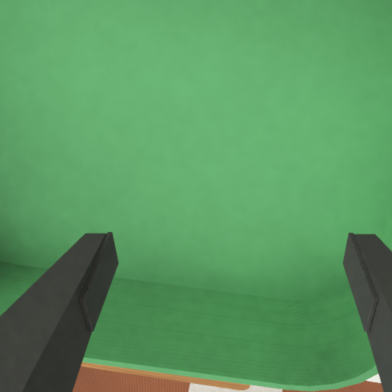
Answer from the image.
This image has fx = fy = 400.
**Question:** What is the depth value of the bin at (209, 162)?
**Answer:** Roughly 214 mm.

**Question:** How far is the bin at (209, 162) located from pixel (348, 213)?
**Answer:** Roughly 83 mm.

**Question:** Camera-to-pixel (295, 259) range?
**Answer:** Roughly 249 mm.

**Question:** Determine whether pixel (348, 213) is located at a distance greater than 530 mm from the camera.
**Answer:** No.

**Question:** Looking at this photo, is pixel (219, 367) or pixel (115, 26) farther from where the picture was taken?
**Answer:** Pixel (219, 367).

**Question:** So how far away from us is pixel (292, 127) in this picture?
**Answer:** Roughly 192 mm.

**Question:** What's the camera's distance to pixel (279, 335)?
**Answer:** Roughly 255 mm.

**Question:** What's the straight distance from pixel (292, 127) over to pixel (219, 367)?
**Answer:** Roughly 148 mm.

